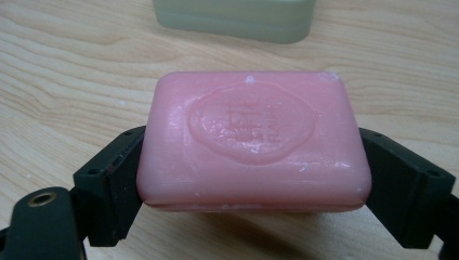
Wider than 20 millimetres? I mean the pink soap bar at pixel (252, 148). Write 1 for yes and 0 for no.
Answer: 1
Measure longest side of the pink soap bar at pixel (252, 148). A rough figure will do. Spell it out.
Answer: seventy-three millimetres
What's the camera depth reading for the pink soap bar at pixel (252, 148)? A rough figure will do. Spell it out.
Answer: seventy-five millimetres
